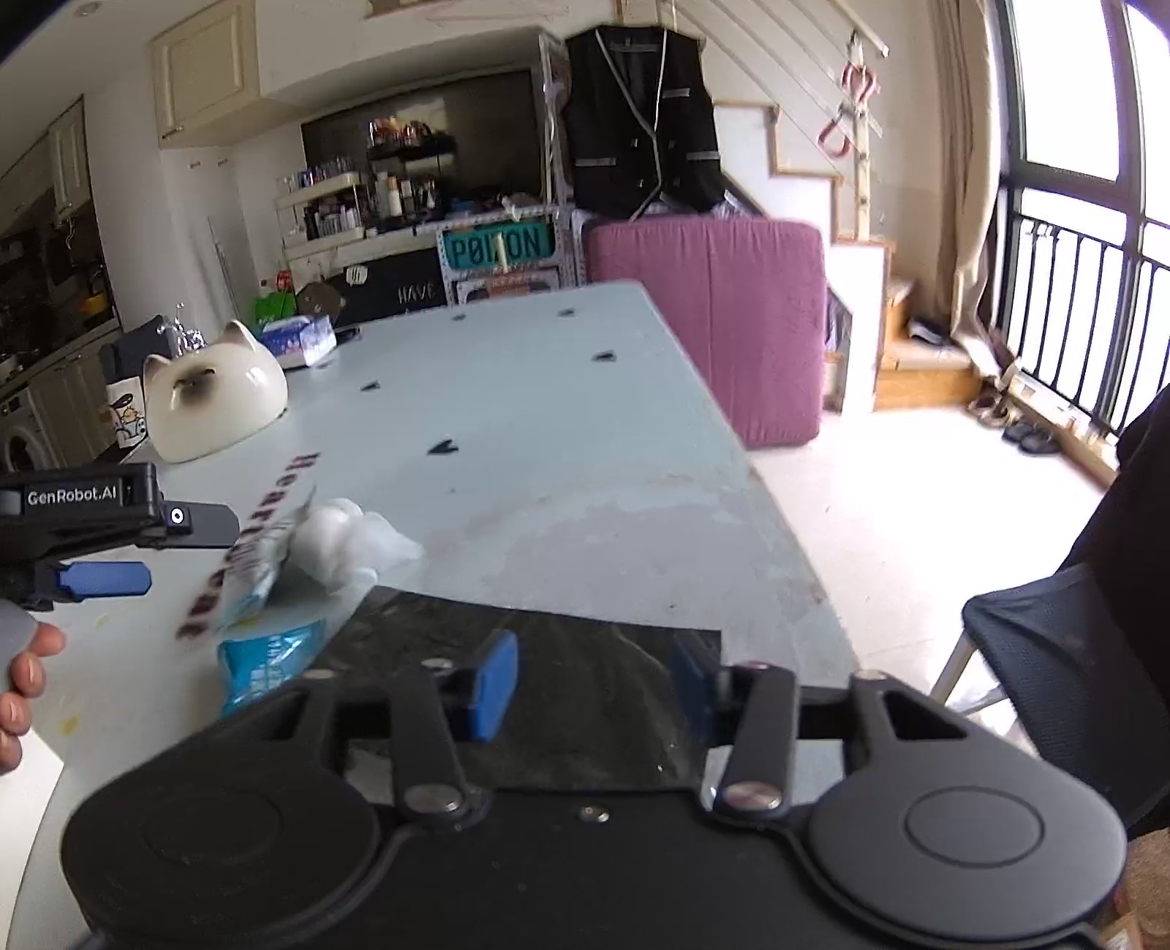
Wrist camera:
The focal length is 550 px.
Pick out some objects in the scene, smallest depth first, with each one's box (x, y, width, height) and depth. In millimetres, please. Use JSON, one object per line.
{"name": "blue plastic packet", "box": [218, 620, 107, 95], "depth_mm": 204}
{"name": "white plastic bag", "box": [290, 498, 133, 93], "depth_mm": 254}
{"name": "white cat-shaped container", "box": [143, 321, 145, 142], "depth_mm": 439}
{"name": "tissue box", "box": [260, 316, 76, 53], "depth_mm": 632}
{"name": "black vest", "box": [563, 26, 162, 193], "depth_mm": 1294}
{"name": "green license plate sign", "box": [443, 220, 112, 50], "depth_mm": 1567}
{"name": "black shoe", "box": [1019, 428, 42, 28], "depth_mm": 1605}
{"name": "black shoe", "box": [1002, 419, 33, 26], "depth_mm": 1685}
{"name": "black shoe", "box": [907, 316, 43, 31], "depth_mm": 2028}

